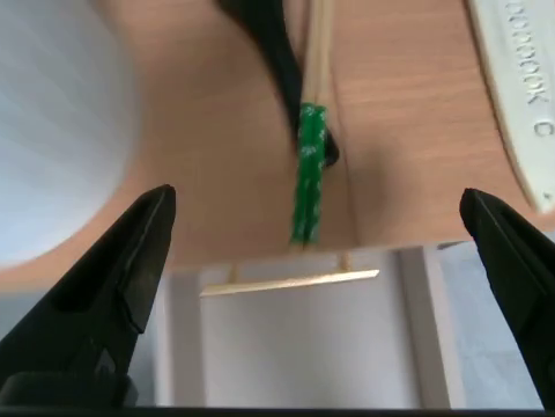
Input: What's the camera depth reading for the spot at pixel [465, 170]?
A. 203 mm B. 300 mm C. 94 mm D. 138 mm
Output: A.
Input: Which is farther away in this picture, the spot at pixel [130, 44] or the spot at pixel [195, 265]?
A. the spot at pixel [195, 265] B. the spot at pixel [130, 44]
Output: B.
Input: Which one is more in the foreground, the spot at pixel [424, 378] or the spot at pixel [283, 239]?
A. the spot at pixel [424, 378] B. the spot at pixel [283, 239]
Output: B.
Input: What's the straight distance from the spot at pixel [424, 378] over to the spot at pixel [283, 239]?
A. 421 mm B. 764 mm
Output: A.
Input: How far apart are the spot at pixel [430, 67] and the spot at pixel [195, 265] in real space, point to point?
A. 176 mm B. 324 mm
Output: A.
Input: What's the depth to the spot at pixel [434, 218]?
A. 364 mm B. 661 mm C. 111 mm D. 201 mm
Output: D.
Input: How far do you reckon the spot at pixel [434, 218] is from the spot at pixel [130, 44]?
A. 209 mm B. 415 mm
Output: A.
